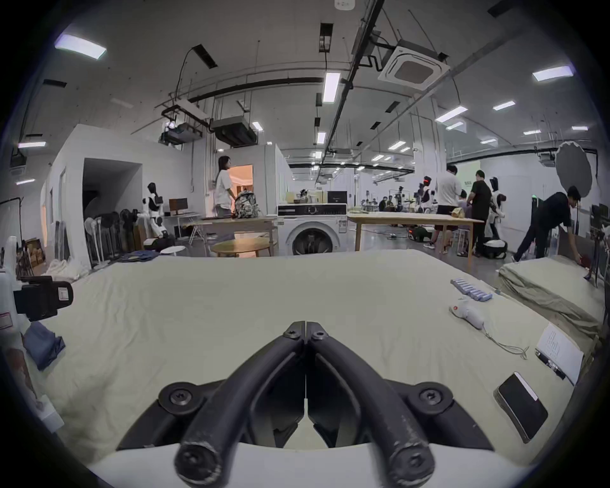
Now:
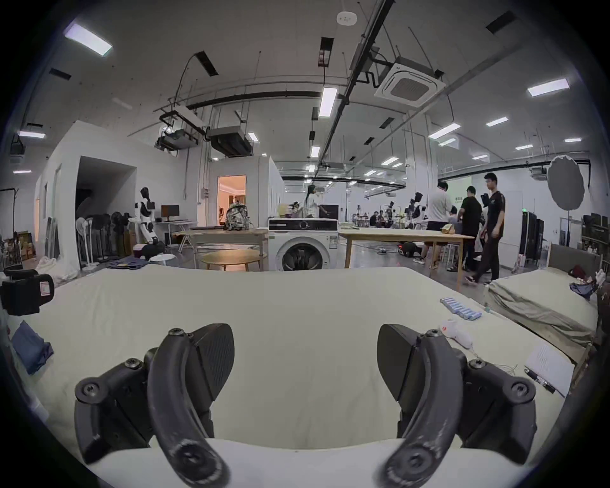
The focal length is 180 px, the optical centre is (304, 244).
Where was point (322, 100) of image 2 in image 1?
[326, 86]
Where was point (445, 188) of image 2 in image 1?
[454, 172]
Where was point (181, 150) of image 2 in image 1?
[186, 143]
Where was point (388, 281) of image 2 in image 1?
[398, 263]
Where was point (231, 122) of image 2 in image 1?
[234, 112]
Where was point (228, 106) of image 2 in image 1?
[230, 97]
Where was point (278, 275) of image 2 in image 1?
[287, 260]
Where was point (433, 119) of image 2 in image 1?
[439, 102]
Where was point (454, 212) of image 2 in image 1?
[463, 196]
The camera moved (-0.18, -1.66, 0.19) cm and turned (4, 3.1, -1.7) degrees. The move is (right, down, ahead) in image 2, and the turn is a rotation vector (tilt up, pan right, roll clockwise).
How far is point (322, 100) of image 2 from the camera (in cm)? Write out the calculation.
Match in image 1: (326, 86)
Lens distortion: too large to triangulate
Depth by eye ≈ 307.8 cm
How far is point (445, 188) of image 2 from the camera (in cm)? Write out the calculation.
Match in image 1: (454, 172)
Lens distortion: too large to triangulate
Depth by eye ≈ 253.8 cm
